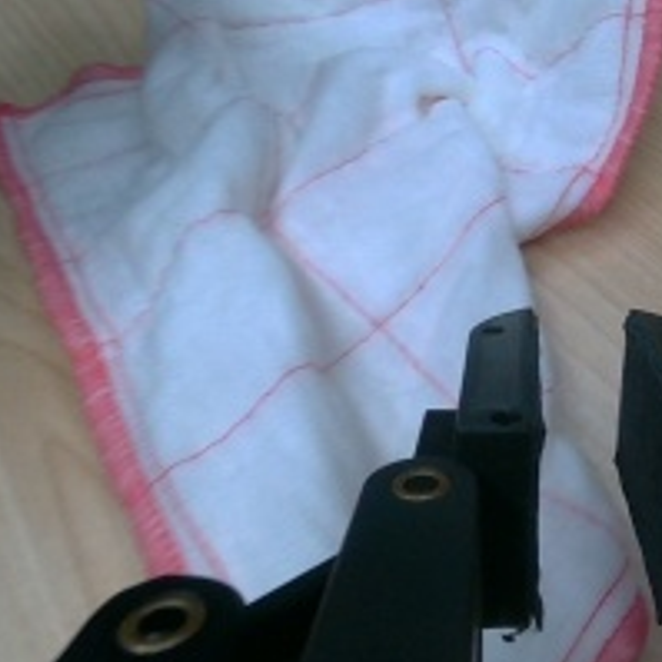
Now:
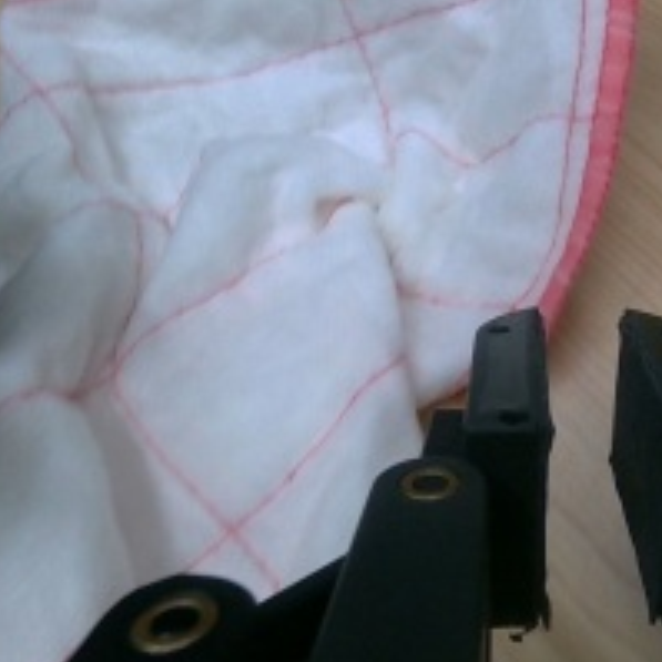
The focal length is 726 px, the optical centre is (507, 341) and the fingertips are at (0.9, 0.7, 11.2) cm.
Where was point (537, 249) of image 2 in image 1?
[602, 123]
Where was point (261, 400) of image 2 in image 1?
[392, 233]
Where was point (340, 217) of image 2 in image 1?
[439, 108]
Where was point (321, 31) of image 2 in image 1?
out of view
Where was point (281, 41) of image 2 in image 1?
out of view
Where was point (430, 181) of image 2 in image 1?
[505, 86]
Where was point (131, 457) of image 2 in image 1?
[298, 270]
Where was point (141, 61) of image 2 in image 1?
[257, 3]
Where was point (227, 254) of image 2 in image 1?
[354, 133]
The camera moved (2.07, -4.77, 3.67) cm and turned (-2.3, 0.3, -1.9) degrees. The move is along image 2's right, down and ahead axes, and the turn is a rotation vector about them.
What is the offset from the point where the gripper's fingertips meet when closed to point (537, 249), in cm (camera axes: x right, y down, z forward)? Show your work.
Same point in image 1: (602, 123)
Lens distortion: small
Without the rotation = (602, 123) rotated by (2.3, -0.3, 1.9) degrees = (607, 94)
Shift in y = 94 − 249 = -155 px
Pixels from centre = 94 − 341 = -247 px
Depth = (focal length × move down − pixels from centre × move ahead) ÷ shift = (726 × (-4.77) − (-247) × 3.67) ÷ (-155) = (-3463.02 − (-906.49)) ÷ (-155) = -2556.53 ÷ (-155) = 16.5 cm
Right of the camera = (x − centre x) × depth ÷ focal length = (537 − 507) × 16.5 ÷ 726 = 0.7 cm
Down from the camera = (y − centre y) × depth ÷ focal length = (249 − 341) × 16.5 ÷ 726 = -2.1 cm
From the fingertips = (right, down, depth) − fingertips = (0.7, -2.1, 16.5) − (0.9, 0.7, 11.2) = (-0.2, -2.8, 5.3) cm
Between the fingers? no
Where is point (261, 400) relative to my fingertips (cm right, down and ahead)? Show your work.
Same point in image 1: (392, 233)
Lens distortion: small
Without the rotation = (392, 233) rotated by (2.3, -0.3, 1.9) degrees = (391, 199)
Shift in y = 199 − 400 = -201 px
Pixels from centre = 199 − 341 = -142 px
Depth = (focal length × move down − pixels from centre × move ahead) ÷ shift = (726 × (-4.77) − (-142) × 3.67) ÷ (-201) = (-3463.02 − (-521.14)) ÷ (-201) = -2941.88 ÷ (-201) = 14.6 cm
Right of the camera = (x − centre x) × depth ÷ focal length = (261 − 507) × 14.6 ÷ 726 = -4.9 cm
Down from the camera = (y − centre y) × depth ÷ focal length = (400 − 341) × 14.6 ÷ 726 = 1.2 cm
From the fingertips = (right, down, depth) − fingertips = (-4.9, 1.2, 14.6) − (0.9, 0.7, 11.2) = (-5.8, 0.5, 3.4) cm
Between the fingers? no
